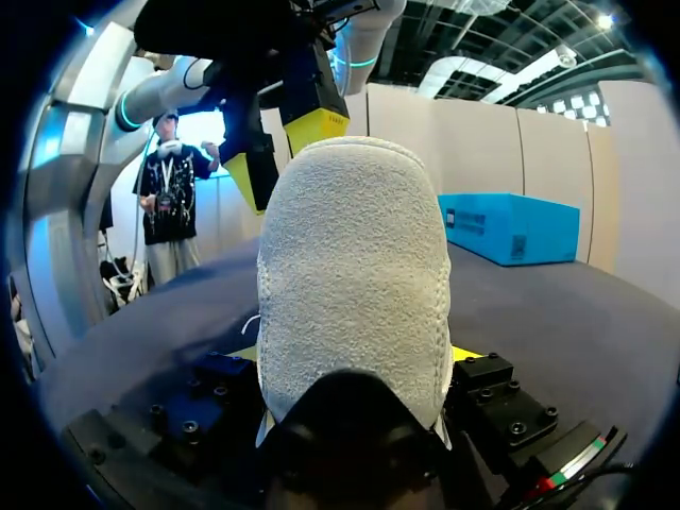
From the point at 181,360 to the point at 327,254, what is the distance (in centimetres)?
17.2

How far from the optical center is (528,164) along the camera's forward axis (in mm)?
1400

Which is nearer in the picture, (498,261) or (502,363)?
(502,363)

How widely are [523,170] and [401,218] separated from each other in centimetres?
215.3

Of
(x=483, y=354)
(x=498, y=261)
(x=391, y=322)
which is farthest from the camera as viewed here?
(x=498, y=261)

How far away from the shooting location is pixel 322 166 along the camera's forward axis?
67 mm

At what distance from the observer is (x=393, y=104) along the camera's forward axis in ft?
4.721

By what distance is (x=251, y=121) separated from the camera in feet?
0.314

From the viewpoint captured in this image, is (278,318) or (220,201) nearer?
(278,318)

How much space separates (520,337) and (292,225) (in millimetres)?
210

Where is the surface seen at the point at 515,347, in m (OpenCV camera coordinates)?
(0.137, 0.074, 0.144)

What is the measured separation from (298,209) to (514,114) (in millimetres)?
2328

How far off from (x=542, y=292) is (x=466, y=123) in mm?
1859

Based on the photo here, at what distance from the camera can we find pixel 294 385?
0.058 m

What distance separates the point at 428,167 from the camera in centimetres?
163.2

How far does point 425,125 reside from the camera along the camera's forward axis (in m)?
1.539

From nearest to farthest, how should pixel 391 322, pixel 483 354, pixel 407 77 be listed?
1. pixel 391 322
2. pixel 483 354
3. pixel 407 77

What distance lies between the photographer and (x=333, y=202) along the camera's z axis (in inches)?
2.58

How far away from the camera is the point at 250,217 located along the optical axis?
1785 millimetres

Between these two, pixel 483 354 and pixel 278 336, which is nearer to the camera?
pixel 278 336

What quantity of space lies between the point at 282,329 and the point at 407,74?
17.346ft

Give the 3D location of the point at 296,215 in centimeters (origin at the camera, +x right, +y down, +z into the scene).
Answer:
(-1.8, -1.4, 6.7)

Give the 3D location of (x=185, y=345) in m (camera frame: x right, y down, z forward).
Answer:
(-0.154, 0.077, 0.150)
